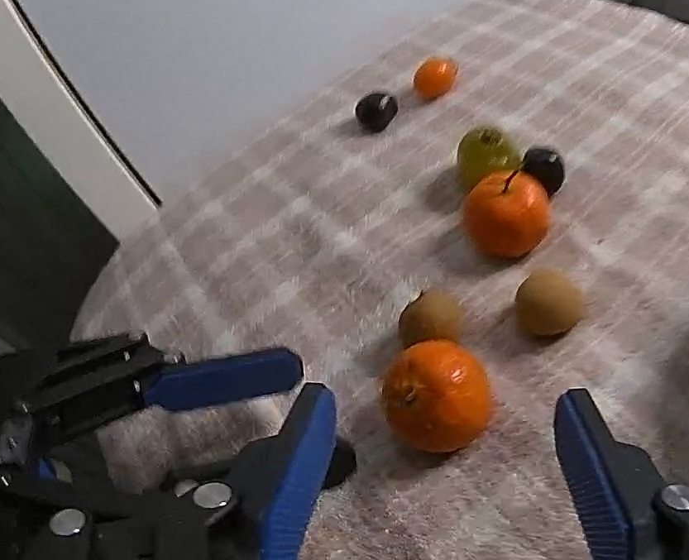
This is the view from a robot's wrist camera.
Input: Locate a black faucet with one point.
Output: This photo doesn't show any black faucet.
